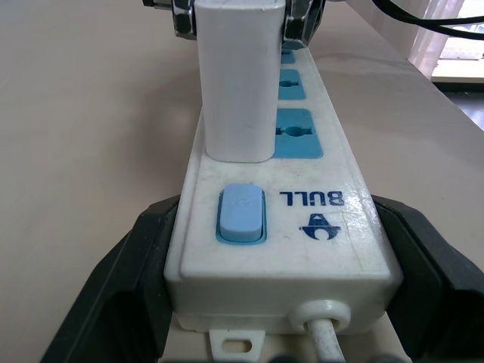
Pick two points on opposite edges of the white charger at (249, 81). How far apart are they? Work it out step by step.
True size ≈ 2.3 cm
Edge pixels: (200, 81), (279, 81)
Size in the image = 279 − 200 = 79 px
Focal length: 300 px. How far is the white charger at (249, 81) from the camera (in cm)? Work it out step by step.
Distance = focal length × true size ÷ size in the image = 300 × 2.3 ÷ 79 = 8.7 cm
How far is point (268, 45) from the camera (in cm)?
7.8
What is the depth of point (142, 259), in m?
0.065
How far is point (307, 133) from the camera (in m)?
0.117
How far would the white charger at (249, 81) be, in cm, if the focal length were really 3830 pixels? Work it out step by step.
Distance = focal length × true size ÷ size in the image = 3830 × 2.3 ÷ 79 = 111.5 cm
